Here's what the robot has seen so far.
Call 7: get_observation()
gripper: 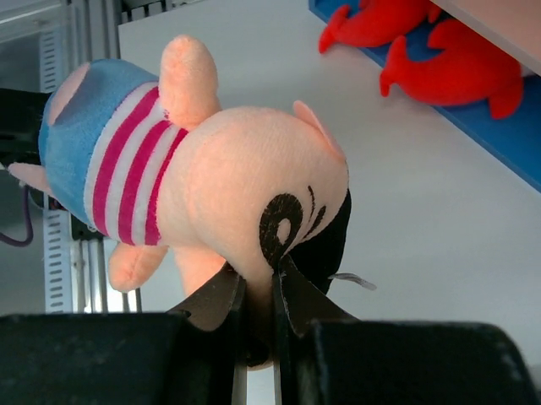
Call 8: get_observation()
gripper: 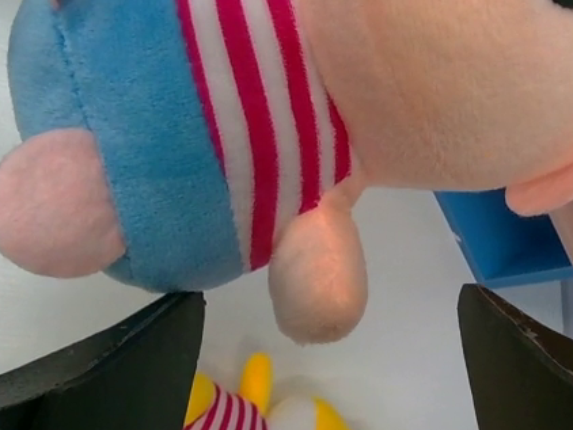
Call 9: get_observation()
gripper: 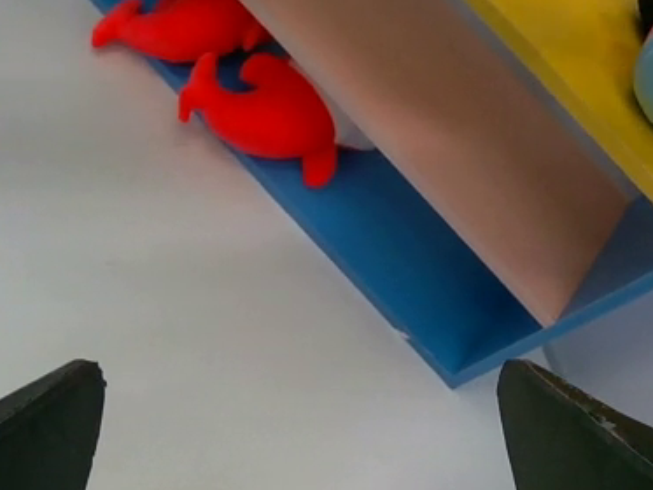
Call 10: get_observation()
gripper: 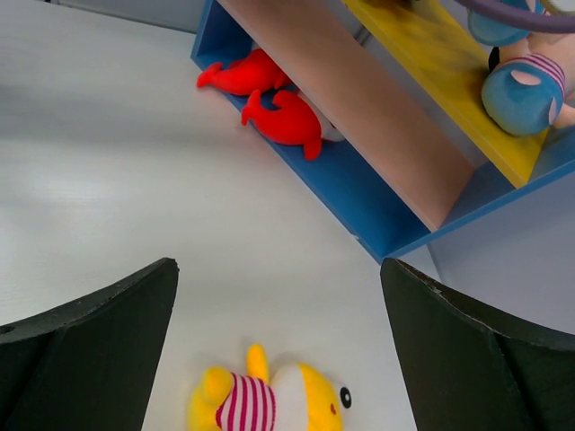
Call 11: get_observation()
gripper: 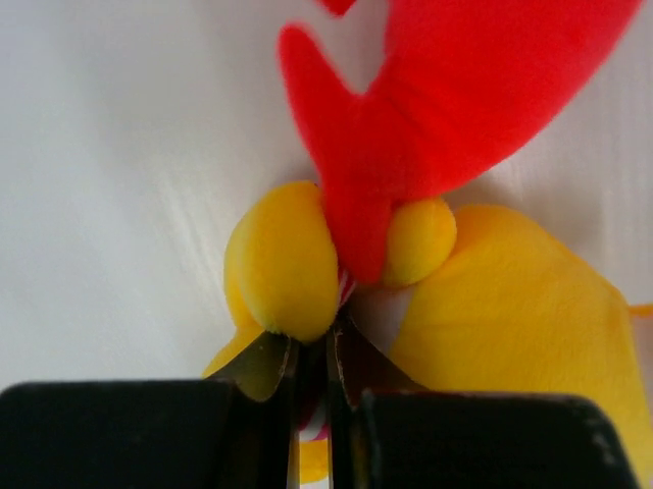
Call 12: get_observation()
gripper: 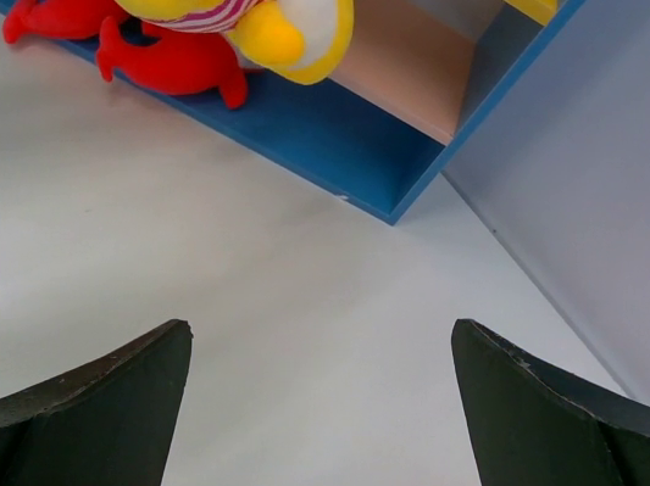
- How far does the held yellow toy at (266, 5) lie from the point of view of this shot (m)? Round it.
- 0.27 m
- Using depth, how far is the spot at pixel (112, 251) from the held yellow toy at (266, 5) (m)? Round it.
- 0.26 m
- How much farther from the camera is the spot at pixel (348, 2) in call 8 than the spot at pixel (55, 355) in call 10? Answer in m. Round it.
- 0.03 m
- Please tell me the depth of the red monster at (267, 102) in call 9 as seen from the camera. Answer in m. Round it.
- 0.60 m
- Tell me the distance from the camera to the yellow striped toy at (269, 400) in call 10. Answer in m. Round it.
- 0.38 m
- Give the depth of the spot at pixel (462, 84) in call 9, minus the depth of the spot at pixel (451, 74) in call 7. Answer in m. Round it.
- 0.26 m
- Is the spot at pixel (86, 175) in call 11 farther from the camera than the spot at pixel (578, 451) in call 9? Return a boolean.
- true
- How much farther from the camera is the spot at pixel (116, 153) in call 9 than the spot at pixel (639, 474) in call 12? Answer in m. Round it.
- 0.52 m
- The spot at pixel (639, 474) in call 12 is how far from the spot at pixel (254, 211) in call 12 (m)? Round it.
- 0.46 m
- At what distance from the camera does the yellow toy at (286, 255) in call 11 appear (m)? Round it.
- 0.11 m
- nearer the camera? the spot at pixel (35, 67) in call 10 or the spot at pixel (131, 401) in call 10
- the spot at pixel (131, 401) in call 10
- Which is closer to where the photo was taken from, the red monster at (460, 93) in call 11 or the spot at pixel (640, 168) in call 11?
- the red monster at (460, 93) in call 11
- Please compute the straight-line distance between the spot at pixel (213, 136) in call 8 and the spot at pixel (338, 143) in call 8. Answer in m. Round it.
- 0.03 m
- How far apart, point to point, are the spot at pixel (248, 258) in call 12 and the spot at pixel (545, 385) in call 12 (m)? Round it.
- 0.39 m
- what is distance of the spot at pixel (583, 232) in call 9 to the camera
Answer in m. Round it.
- 0.59 m
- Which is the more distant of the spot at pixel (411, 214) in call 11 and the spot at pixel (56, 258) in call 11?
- the spot at pixel (56, 258) in call 11
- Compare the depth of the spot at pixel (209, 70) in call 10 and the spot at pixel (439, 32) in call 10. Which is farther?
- the spot at pixel (209, 70) in call 10
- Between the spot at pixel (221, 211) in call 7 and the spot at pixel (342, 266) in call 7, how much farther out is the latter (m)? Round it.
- 0.28 m
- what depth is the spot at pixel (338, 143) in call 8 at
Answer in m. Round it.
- 0.12 m
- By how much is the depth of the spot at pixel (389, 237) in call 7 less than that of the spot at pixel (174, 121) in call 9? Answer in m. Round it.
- 0.24 m
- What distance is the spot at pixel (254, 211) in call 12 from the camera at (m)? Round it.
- 0.50 m
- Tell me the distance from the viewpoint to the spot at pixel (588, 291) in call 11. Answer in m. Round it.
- 0.12 m
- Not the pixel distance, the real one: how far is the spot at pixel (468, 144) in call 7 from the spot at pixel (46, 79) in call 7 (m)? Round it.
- 0.61 m
